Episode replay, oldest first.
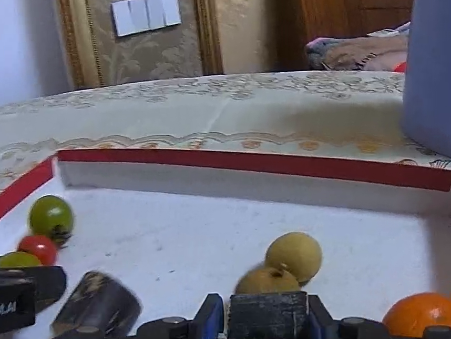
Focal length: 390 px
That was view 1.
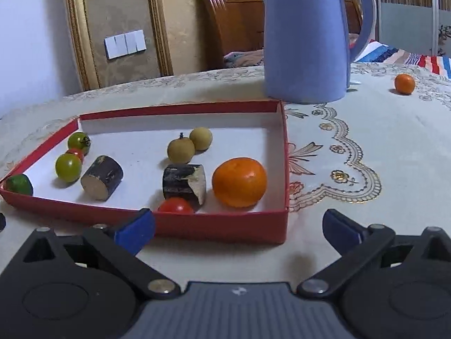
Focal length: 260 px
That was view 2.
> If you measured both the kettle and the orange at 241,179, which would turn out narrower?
the orange
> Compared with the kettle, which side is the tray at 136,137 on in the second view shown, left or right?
left
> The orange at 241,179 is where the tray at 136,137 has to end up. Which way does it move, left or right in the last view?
right
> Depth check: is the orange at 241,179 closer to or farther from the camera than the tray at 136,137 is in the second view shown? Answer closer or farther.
closer
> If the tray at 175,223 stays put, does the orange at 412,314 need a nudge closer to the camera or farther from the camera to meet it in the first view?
farther
